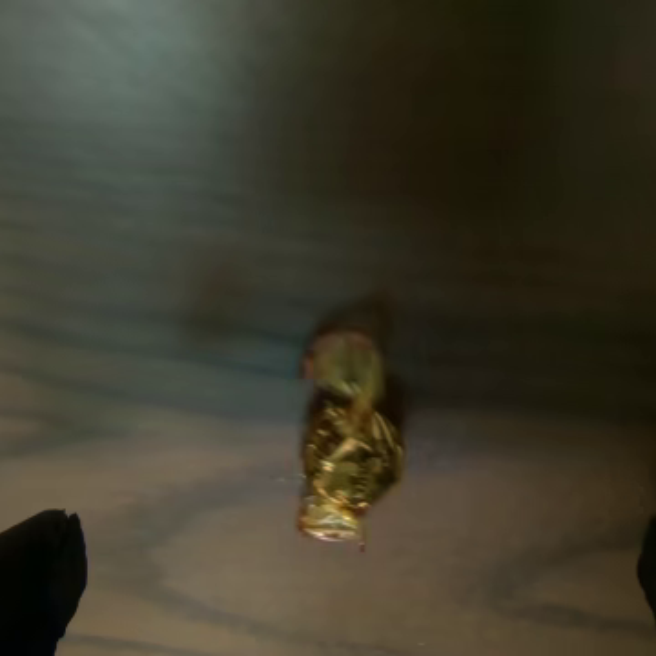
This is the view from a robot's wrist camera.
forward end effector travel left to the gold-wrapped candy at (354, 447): 0.029 metres
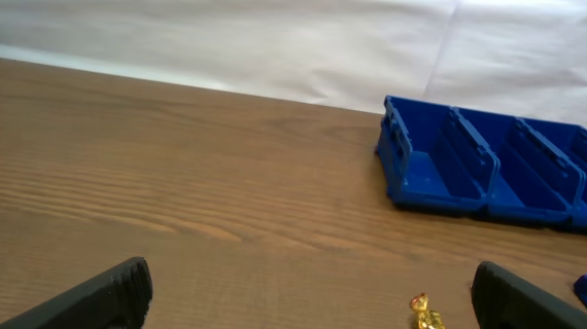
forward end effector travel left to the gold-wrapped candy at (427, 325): 0.109 metres
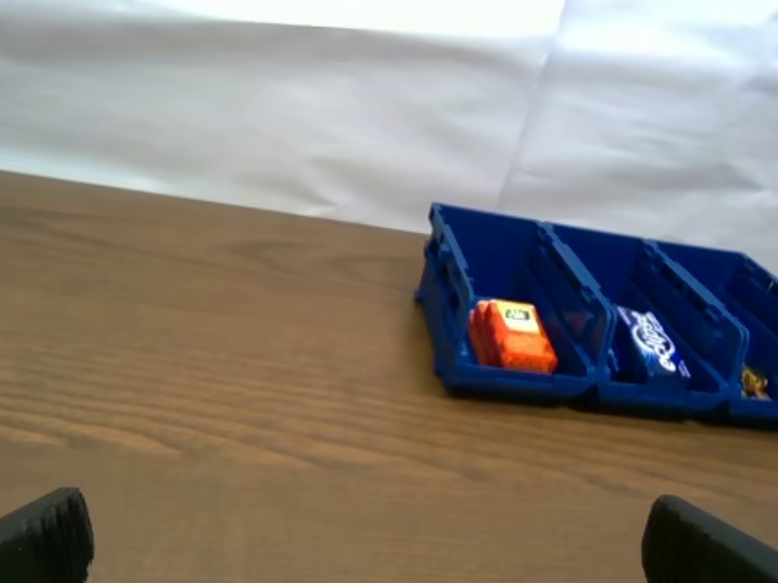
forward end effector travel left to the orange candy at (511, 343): 0.274 metres
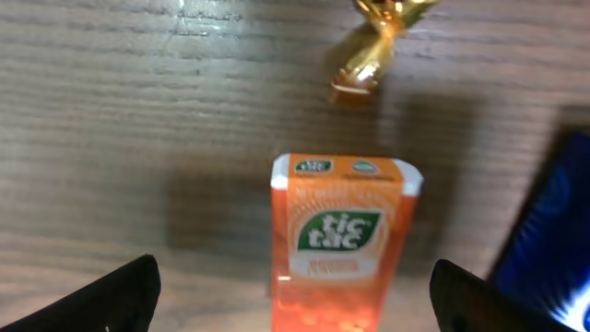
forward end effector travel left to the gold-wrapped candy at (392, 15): 0.011 metres
